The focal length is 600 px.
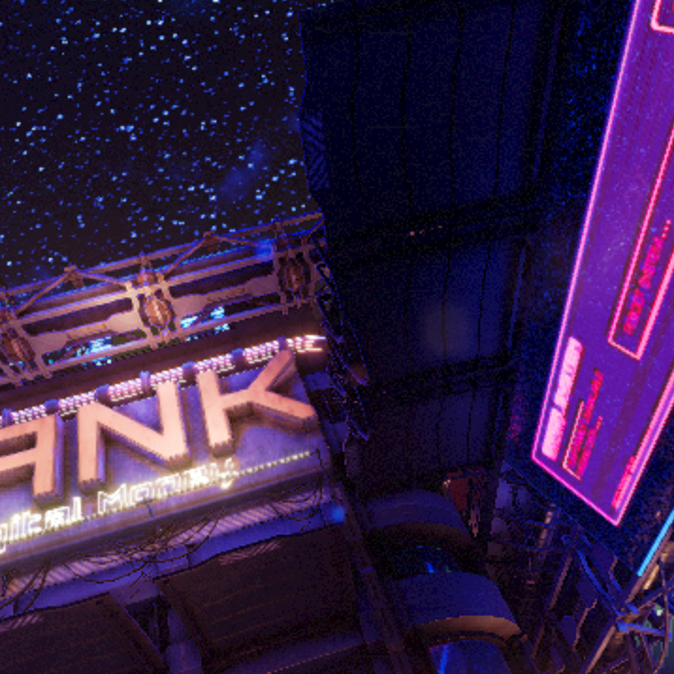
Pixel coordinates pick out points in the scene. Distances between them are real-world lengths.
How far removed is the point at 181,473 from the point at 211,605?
5414 mm

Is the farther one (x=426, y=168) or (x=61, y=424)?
(x=61, y=424)

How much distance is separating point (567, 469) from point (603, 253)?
585 centimetres

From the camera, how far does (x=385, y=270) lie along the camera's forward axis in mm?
12617

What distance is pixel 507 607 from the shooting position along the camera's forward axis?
55.7 ft

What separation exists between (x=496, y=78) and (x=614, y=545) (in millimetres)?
10675

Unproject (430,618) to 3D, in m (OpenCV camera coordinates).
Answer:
(2.37, 7.29, 14.91)

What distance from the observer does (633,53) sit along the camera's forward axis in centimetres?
934

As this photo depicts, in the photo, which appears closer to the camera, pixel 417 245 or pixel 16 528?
pixel 417 245

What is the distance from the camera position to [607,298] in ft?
37.7

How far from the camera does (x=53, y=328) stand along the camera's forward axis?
68.3 feet

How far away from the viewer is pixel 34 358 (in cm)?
2061

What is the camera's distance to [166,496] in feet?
54.2

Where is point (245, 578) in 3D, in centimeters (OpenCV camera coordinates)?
(-204, 541, 1274)

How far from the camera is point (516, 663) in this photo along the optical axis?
16322 millimetres

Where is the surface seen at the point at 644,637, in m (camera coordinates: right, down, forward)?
(8.56, 8.47, 16.46)

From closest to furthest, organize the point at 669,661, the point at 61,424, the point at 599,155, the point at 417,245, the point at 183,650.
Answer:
1. the point at 599,155
2. the point at 417,245
3. the point at 183,650
4. the point at 61,424
5. the point at 669,661

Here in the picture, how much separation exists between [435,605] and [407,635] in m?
1.14

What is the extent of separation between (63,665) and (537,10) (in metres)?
16.0

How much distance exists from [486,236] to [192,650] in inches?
480

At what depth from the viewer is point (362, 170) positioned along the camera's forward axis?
1111 centimetres

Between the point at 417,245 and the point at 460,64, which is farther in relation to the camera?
the point at 417,245

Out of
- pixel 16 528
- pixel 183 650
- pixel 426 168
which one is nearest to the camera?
pixel 426 168
